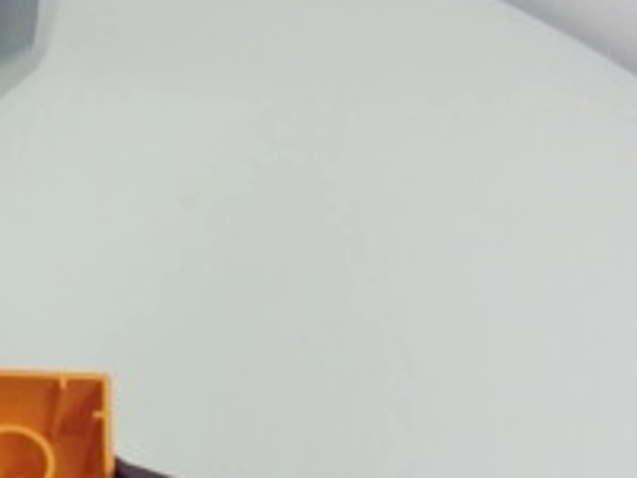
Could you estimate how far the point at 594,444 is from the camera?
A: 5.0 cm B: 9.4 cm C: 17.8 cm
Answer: C
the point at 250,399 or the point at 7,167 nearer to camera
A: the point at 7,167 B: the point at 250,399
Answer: B
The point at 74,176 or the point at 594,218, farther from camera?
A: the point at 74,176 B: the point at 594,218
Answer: B
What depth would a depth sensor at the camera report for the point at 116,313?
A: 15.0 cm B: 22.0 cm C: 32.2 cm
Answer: A
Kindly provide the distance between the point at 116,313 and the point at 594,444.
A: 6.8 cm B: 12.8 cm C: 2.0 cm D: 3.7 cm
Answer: B
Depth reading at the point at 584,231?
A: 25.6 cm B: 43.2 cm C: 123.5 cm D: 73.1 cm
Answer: A
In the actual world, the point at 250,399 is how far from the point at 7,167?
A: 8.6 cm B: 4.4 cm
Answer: A
